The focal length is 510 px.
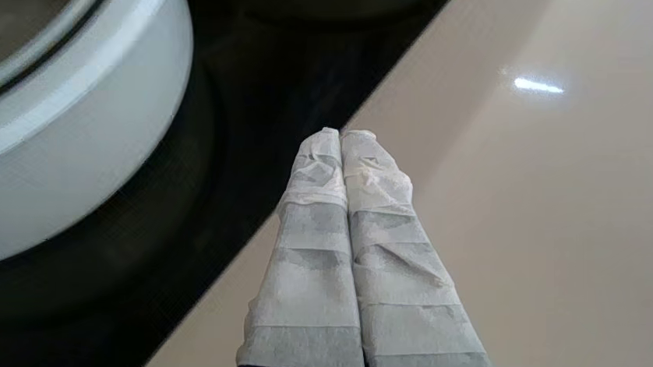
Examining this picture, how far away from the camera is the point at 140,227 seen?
32.8cm

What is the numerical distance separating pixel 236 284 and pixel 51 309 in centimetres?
11.4

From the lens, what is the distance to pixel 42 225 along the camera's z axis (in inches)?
11.03

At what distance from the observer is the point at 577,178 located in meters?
0.355

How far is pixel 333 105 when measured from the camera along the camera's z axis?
378 millimetres

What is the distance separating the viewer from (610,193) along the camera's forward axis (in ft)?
1.152

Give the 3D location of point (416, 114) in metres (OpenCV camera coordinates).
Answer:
(0.065, -0.050, 0.374)

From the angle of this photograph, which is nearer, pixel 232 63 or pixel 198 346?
pixel 198 346

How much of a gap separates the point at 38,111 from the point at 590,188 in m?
0.336

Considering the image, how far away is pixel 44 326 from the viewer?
0.971 feet

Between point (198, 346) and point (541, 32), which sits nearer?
point (198, 346)

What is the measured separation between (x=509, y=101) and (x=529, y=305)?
15.2 cm

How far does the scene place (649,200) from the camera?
350 millimetres

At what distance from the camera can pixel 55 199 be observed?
271mm

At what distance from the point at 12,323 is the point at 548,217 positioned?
344 mm

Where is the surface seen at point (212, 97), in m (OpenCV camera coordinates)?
(-0.086, -0.064, 0.375)

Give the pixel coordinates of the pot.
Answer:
(32, 148)
